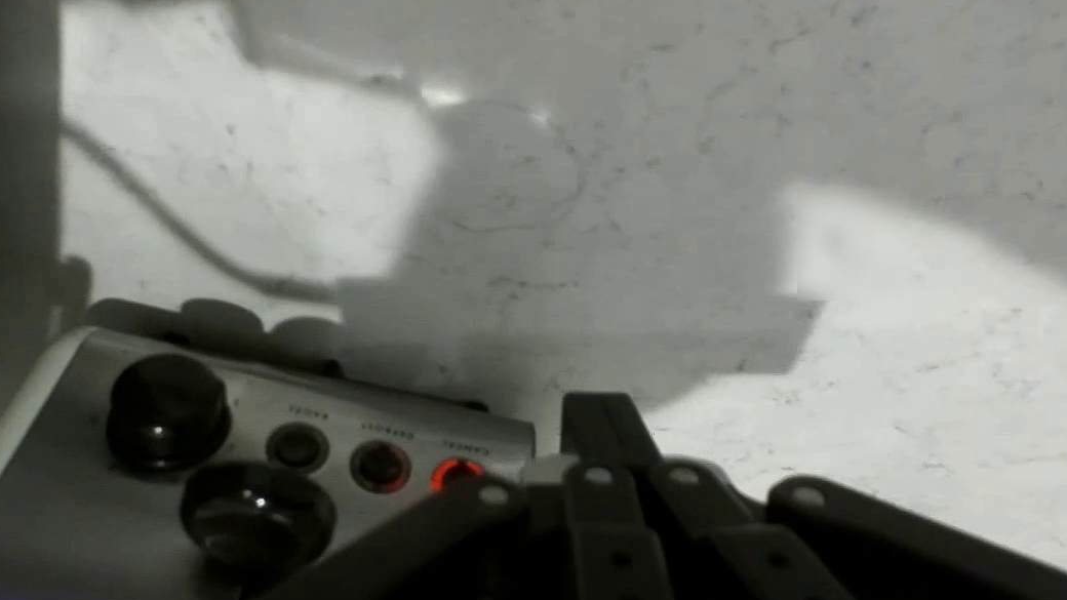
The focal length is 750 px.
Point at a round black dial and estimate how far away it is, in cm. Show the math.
Location: (166, 406)
Edges: (168, 354), (168, 474)
Size in the image = 474 - 354 = 120 px
Real size ≈ 3.0 cm
Depth = focal length * real size / size in the image = 750 * 3.0 / 120 = 18.8 cm
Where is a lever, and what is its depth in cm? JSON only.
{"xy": [258, 520], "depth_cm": 15.5}
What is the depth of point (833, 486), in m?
0.121
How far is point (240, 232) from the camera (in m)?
0.209
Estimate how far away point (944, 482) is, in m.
0.257
